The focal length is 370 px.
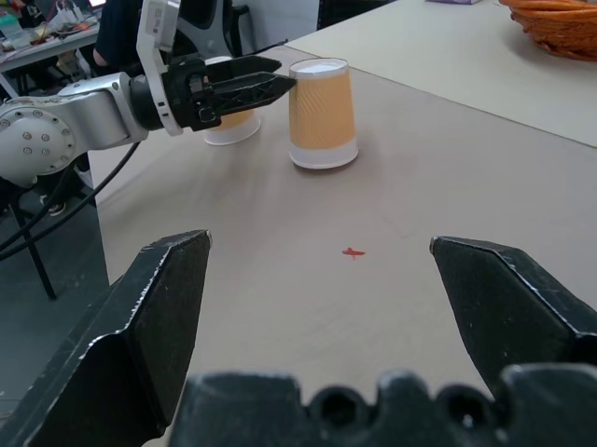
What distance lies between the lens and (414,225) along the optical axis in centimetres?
27.3

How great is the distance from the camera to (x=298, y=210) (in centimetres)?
31.9

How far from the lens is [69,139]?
0.308 metres

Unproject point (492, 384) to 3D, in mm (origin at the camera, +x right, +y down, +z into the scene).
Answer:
(40, 34, 75)

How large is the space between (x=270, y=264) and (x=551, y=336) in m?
0.224

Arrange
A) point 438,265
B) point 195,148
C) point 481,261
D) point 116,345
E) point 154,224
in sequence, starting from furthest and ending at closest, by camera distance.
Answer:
point 195,148
point 154,224
point 438,265
point 481,261
point 116,345

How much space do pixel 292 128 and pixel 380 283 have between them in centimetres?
17.5

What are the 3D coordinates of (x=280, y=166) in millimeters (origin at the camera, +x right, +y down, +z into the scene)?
(-15, -55, 381)

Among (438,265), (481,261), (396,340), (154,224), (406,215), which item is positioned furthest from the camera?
(154,224)

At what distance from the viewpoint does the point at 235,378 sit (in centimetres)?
5.1

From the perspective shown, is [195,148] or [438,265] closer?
[438,265]

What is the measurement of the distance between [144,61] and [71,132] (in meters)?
0.085

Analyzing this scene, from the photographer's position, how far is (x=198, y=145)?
1.509 ft

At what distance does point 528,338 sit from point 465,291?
2.1 cm

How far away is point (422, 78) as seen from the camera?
0.472 m

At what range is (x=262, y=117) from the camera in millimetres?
483

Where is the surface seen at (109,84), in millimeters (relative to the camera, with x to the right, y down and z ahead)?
(-155, -114, 309)

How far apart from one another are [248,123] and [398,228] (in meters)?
0.243

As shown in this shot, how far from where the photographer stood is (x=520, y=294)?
67 mm

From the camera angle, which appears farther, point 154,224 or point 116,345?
point 154,224

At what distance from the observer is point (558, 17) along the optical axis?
0.376m

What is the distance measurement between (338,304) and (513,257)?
0.555 ft
